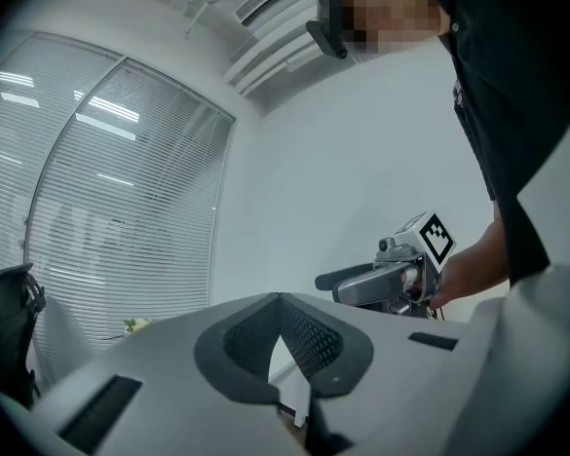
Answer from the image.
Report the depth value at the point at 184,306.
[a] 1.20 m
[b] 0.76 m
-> b
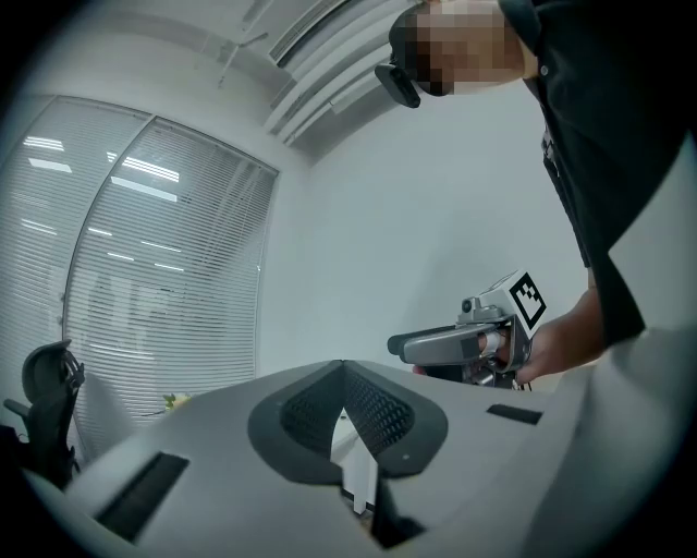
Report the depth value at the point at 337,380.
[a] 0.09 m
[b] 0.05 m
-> a
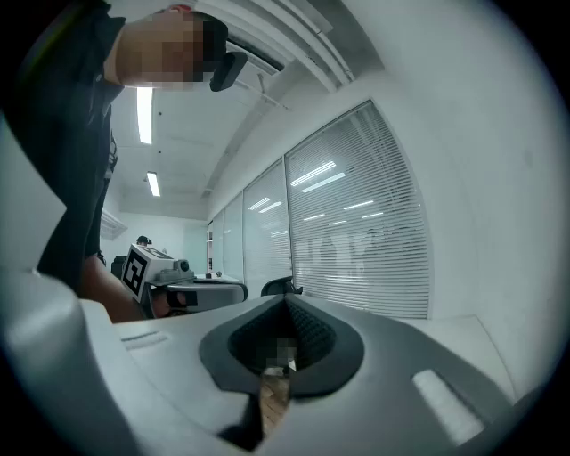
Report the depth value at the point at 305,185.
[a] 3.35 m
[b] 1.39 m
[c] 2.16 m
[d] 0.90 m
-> b
